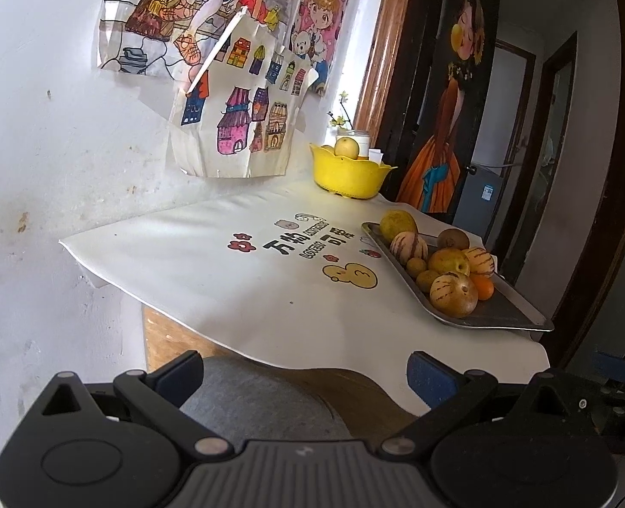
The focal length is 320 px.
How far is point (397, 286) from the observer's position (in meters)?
0.352

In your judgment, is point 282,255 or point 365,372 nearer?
point 365,372

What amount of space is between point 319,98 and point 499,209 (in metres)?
2.279

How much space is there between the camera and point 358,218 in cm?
60.3

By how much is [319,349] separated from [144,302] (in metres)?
0.137

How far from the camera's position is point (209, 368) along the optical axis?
0.197 m

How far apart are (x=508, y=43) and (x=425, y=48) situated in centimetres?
198.5

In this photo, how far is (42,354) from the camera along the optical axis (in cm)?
25.3

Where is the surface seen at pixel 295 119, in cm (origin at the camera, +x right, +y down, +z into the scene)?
(-3.6, -30.1, 66.9)

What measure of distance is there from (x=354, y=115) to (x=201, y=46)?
57.6cm

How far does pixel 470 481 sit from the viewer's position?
0.042m

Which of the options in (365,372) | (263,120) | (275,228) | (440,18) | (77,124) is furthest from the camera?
(440,18)

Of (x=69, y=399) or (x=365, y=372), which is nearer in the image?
(x=69, y=399)

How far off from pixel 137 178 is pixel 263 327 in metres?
0.259

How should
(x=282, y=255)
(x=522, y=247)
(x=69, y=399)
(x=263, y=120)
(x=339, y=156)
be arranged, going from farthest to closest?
(x=522, y=247)
(x=339, y=156)
(x=263, y=120)
(x=282, y=255)
(x=69, y=399)

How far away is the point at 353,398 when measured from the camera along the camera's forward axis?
0.185m

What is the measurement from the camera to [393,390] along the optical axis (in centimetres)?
19.4

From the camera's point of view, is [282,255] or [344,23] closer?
[282,255]

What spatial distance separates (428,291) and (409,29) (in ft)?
2.966

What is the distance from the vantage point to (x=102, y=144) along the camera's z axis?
0.275 metres

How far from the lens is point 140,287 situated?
0.231 meters

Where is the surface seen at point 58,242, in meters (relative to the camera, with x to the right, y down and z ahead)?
(-0.265, -0.017, 0.256)

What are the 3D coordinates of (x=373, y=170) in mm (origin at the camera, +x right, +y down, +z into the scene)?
(141, -195, 714)
